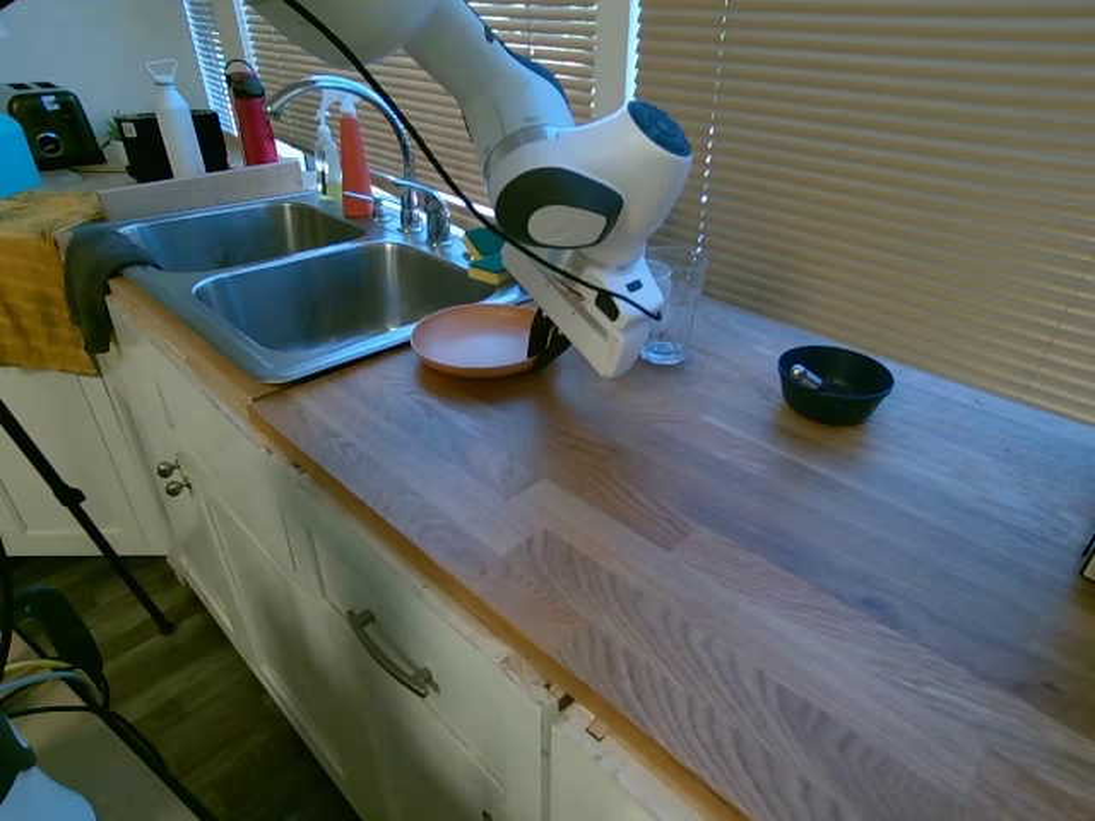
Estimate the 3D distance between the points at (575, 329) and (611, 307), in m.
0.08
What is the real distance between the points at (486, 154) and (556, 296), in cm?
18.8
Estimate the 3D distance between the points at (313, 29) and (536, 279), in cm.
38.1
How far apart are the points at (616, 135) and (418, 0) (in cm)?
20.1
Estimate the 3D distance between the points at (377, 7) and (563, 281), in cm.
32.5
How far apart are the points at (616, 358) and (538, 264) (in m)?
0.14
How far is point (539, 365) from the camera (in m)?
0.81
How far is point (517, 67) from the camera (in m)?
0.58
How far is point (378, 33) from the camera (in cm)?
39.6
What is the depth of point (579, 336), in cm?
72.4
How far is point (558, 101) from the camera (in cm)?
58.8
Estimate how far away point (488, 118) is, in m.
0.58
